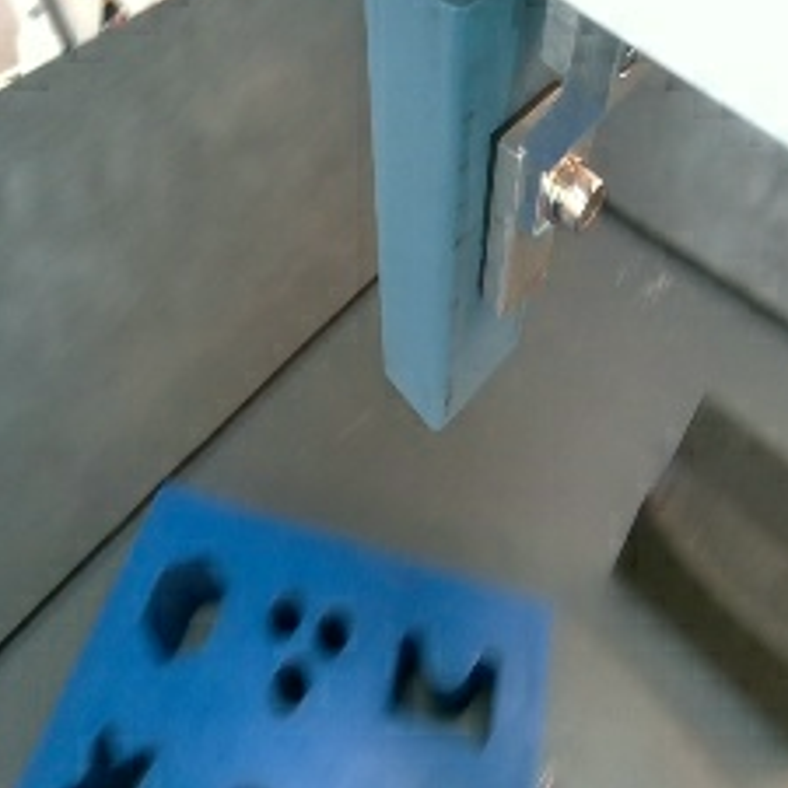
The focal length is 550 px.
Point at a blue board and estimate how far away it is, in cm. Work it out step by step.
Location: (232, 649)
Edge pixels: (92, 639), (548, 639)
Size in pixels = 548 - 92 = 456 px
Actual size ≈ 23.2 cm
Distance from the camera = focal length × actual size / size in pixels = 550 × 23.2 / 456 = 28.0 cm
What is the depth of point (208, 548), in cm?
30.2
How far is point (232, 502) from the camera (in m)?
0.37
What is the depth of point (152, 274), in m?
0.37
